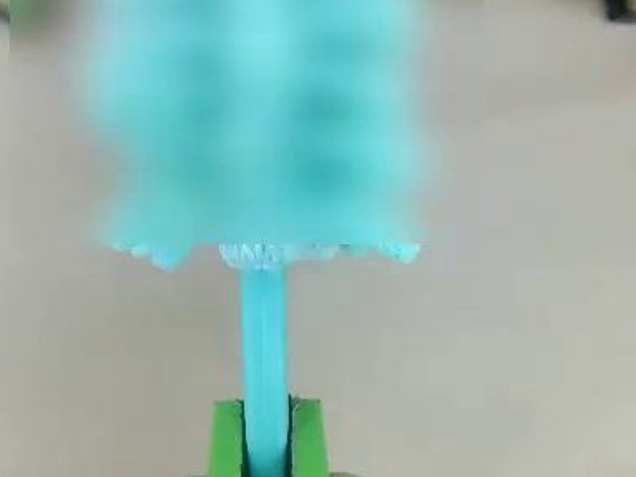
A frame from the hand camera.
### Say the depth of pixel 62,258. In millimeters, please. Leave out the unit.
376

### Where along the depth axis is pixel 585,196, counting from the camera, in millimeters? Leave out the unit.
398

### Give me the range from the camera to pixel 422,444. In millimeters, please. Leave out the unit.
411

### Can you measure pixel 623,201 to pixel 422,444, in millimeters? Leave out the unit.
231

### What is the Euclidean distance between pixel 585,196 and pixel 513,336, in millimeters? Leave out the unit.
112

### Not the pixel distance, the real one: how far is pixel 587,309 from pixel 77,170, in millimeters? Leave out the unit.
370

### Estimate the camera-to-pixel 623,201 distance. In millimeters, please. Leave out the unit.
401

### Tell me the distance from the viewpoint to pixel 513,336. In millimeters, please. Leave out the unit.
407

